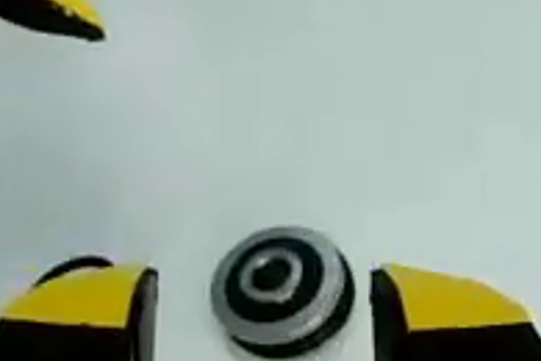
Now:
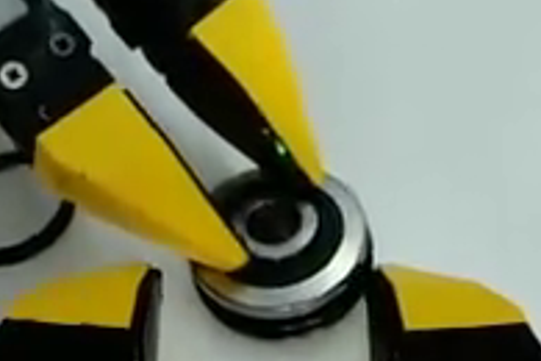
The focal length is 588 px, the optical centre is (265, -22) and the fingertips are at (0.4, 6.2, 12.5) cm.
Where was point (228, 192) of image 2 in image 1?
[235, 258]
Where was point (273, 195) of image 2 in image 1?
[268, 253]
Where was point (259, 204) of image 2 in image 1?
[259, 262]
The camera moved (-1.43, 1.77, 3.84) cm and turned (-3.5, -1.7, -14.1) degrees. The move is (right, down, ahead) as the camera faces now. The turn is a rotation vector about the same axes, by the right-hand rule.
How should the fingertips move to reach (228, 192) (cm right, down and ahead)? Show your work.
In image 1: (235, 258)
Lens distortion: too large to triangulate
Depth ≈ 13.6 cm
Right of the camera ≈ -0.9 cm
Down from the camera ≈ 5.2 cm
Offset = (right, down, depth) - fingertips = (-0.9, 5.2, 13.6) - (0.4, 6.2, 12.5) = (-1.3, -1.0, 1.1) cm
Between the fingers? maybe
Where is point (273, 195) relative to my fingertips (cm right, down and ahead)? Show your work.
In image 1: (268, 253)
Lens distortion: too large to triangulate
Depth ≈ 13.2 cm
Right of the camera ≈ 0.2 cm
Down from the camera ≈ 5.1 cm
Offset = (right, down, depth) - fingertips = (0.2, 5.1, 13.2) - (0.4, 6.2, 12.5) = (-0.2, -1.1, 0.7) cm
Between the fingers? maybe
